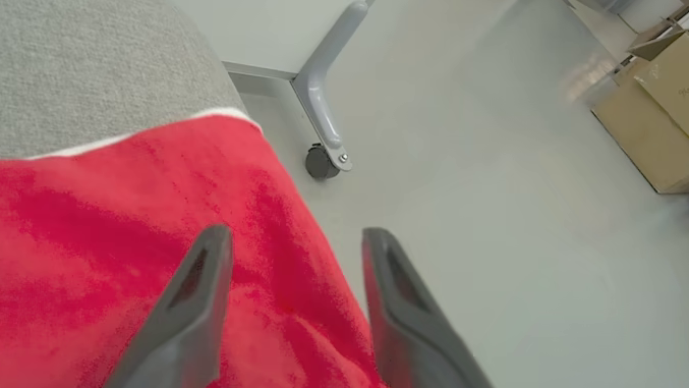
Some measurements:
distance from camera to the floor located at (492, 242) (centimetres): 120
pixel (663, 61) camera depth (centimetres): 195
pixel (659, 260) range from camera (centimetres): 169
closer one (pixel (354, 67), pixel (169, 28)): pixel (169, 28)
